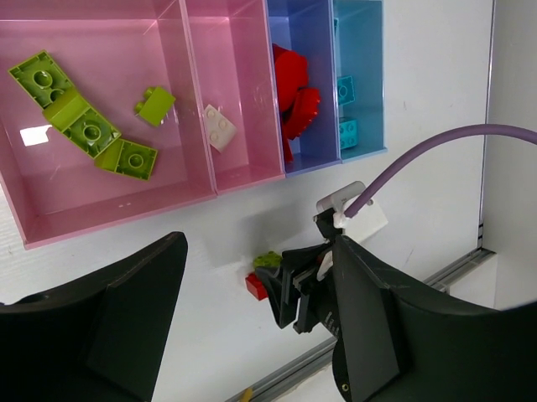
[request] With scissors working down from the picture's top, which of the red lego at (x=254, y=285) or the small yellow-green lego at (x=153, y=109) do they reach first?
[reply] the small yellow-green lego
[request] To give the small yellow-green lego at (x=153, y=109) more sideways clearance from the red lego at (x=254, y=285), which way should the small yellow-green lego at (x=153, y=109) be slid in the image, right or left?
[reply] left
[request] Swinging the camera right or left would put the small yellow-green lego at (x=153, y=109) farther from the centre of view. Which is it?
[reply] right
